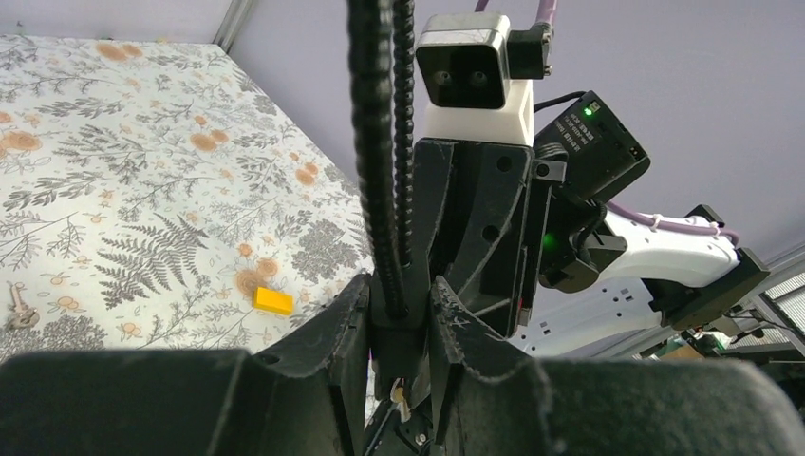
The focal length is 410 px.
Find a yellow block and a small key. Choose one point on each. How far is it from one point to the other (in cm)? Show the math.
Yellow block: at (272, 301), depth ≈ 52.9 cm
Small key: at (24, 320), depth ≈ 36.0 cm
Difference in the image plane ≈ 16.9 cm
Depth difference = 52.9 - 36.0 = 16.9 cm
Total distance = √(difference in the image plane² + depth difference²) = √(16.9² + 16.9²) = 23.9 cm
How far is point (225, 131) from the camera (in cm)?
70.0
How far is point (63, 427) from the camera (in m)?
0.031
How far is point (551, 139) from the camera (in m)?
0.263
